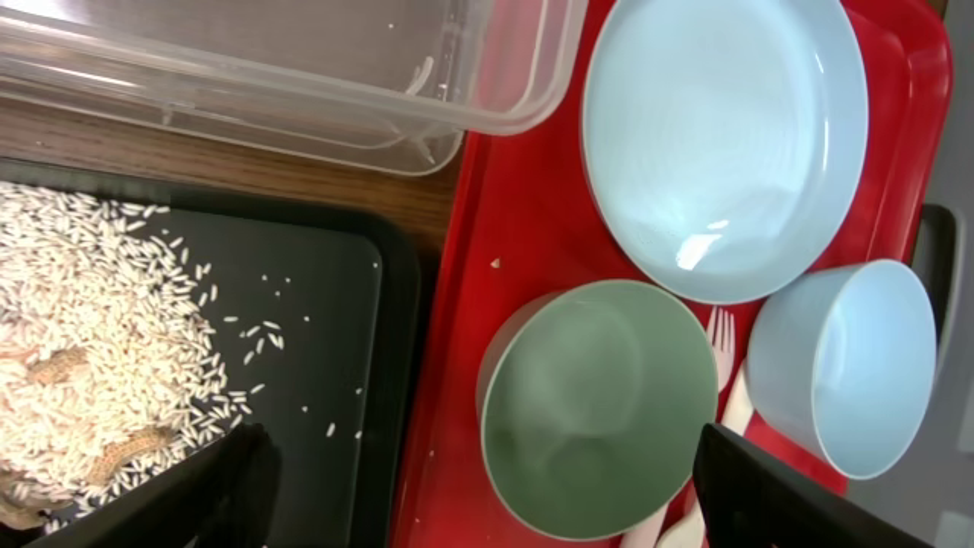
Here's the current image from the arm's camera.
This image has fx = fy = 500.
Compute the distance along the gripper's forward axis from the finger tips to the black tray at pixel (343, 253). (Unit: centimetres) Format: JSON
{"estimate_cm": 12.8}

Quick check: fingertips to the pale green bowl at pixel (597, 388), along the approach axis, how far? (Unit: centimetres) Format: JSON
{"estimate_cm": 14.2}

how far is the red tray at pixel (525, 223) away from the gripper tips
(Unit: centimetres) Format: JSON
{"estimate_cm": 16.0}

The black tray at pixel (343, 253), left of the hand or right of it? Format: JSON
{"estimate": "left"}

